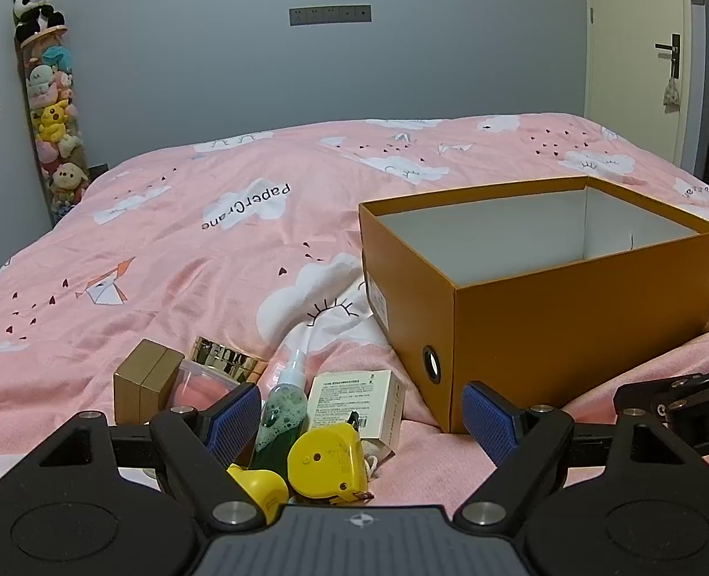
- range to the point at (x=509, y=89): 2.2 m.
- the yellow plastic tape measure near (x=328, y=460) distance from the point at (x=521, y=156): 1.0 m.
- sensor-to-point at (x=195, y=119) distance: 2.0 m.
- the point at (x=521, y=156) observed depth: 1.0 m.
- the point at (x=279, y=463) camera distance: 0.3 m.
